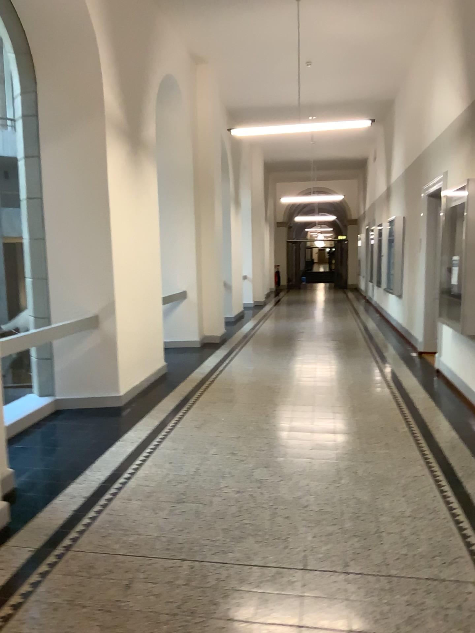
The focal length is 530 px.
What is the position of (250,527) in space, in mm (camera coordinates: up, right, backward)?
(-1184, 64, -2949)

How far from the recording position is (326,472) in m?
3.68

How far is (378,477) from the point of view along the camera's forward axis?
3580mm

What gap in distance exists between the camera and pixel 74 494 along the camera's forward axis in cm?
341

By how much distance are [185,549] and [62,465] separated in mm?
1527

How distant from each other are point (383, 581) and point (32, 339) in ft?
10.1

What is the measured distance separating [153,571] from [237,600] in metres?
0.46

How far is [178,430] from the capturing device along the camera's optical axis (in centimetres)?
459

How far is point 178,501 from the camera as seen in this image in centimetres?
327

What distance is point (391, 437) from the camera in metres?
4.32

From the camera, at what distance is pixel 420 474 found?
3.61m

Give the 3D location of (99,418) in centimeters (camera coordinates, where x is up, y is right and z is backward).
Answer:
(-97, -130, -494)

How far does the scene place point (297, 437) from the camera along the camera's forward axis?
14.3 ft

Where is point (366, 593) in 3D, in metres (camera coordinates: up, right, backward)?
(-1.25, 0.57, -2.37)

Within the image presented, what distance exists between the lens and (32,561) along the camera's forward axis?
2.66 m
